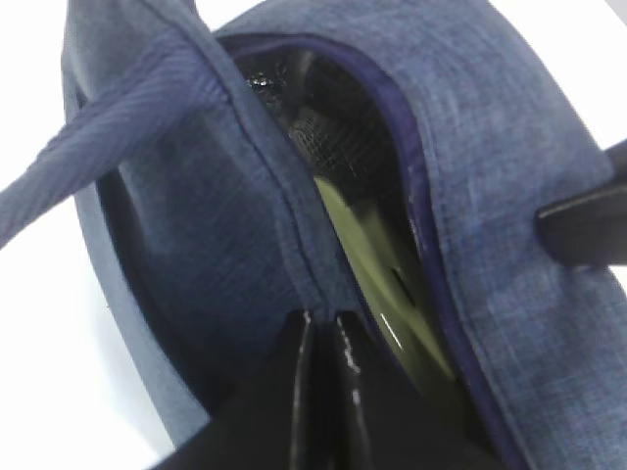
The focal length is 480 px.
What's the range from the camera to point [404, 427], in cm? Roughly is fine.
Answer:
8 cm
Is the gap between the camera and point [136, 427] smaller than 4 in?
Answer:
No
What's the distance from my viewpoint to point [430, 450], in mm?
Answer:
69 mm
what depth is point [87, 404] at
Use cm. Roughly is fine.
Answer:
19 cm
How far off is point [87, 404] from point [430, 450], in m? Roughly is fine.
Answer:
0.16 m
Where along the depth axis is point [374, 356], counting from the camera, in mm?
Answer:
92 mm
